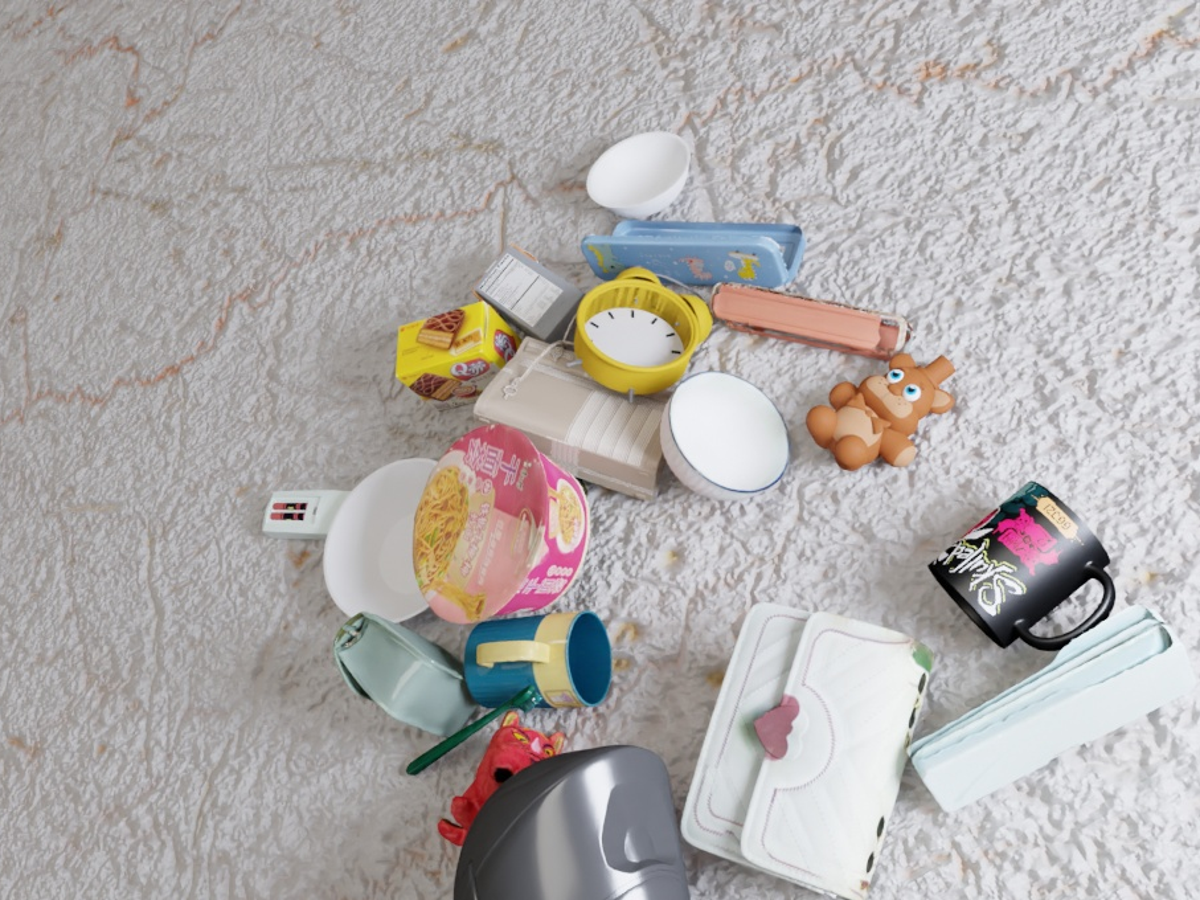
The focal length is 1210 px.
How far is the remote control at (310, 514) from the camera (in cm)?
128.7
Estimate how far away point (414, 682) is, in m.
1.058
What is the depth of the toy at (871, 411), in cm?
101.4
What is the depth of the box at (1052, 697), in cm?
85.4
